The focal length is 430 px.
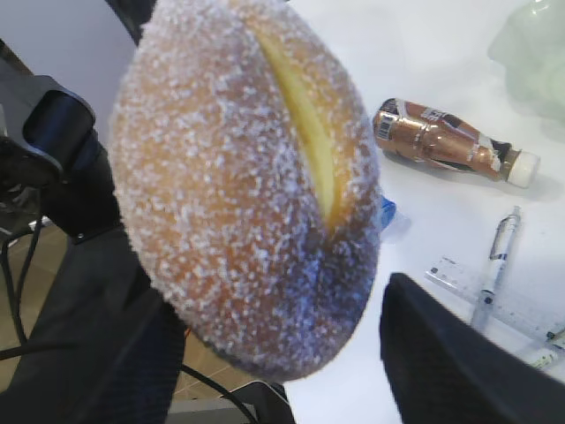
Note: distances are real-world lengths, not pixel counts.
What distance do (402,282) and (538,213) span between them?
0.369 metres

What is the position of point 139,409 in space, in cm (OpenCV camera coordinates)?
(-2.8, 4.2, 8.6)

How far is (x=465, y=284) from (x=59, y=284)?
464 millimetres

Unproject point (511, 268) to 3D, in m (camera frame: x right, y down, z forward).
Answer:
(0.203, 0.066, 0.390)

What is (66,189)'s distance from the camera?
0.486 metres

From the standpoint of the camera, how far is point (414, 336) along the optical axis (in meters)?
0.095

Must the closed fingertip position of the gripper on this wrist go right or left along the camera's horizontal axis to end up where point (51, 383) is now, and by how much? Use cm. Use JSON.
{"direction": "left", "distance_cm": 3.6}

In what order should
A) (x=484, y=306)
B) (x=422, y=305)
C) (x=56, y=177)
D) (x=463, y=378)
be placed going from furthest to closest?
(x=56, y=177) → (x=484, y=306) → (x=422, y=305) → (x=463, y=378)

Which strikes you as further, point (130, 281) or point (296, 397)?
point (130, 281)

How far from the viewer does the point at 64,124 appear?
462 mm

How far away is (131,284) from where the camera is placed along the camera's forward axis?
1.689 feet

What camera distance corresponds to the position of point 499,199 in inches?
17.08

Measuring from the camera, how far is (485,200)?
0.438m

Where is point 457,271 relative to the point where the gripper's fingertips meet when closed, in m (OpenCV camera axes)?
(0.157, 0.043, 0.271)

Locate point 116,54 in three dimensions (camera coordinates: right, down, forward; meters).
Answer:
(-0.478, -0.403, 1.248)

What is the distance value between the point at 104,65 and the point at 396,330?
1.336 meters

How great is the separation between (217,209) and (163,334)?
3.7 centimetres

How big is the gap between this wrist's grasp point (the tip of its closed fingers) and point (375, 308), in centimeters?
30.7

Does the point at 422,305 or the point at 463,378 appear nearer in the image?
the point at 463,378

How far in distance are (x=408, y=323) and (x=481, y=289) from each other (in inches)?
12.55

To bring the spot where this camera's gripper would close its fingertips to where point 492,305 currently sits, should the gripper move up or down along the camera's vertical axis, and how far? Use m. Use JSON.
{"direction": "down", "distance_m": 0.067}

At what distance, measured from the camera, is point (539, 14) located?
1.660 ft

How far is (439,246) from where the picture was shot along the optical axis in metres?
0.423

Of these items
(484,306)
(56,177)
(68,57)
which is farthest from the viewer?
(68,57)

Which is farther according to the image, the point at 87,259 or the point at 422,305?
the point at 87,259

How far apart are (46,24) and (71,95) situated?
82.3 cm

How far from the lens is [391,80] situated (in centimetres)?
58.5
